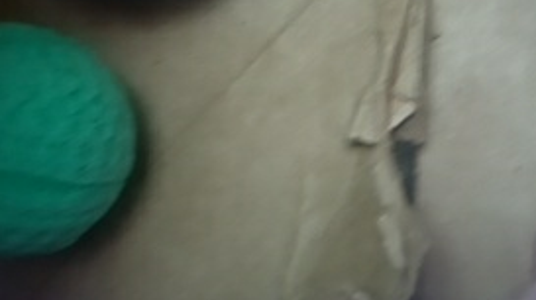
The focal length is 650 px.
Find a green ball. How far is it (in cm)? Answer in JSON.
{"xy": [6, 122], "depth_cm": 9.8}
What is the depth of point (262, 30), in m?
0.124
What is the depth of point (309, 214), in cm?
11.8
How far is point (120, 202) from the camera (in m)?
0.126
